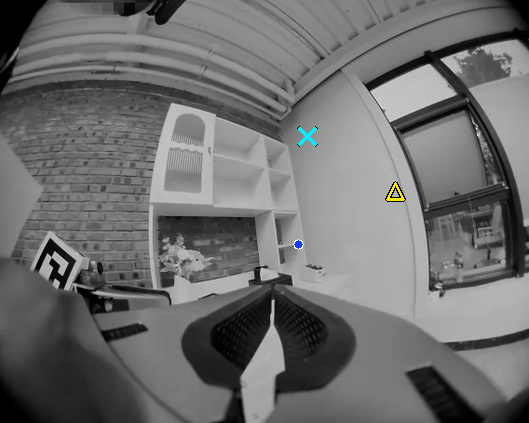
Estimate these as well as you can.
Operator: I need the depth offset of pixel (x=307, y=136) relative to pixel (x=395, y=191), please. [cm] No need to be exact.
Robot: 65 cm
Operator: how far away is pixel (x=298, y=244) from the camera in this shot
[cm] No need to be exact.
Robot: 105 cm
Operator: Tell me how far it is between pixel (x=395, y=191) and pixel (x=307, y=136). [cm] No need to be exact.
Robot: 105 cm
